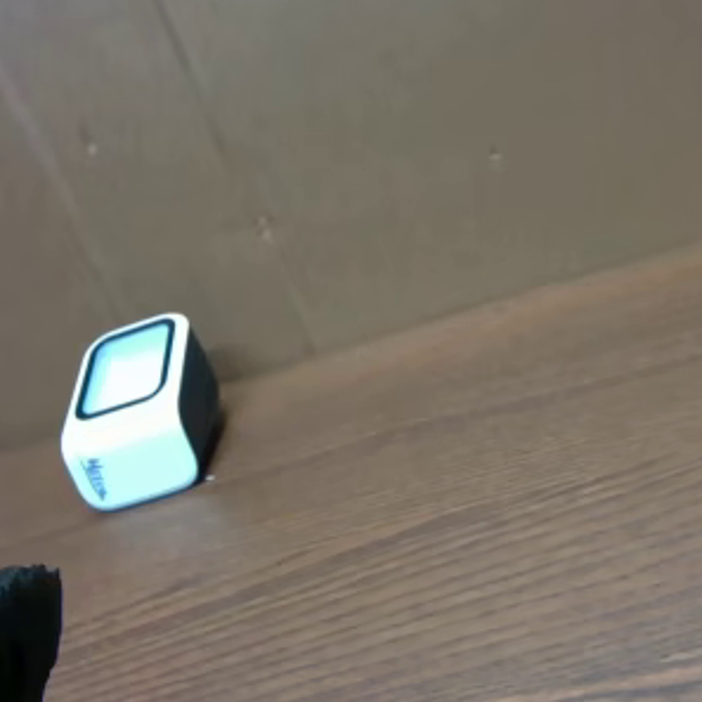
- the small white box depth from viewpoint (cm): 50.5
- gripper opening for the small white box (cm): 11.2
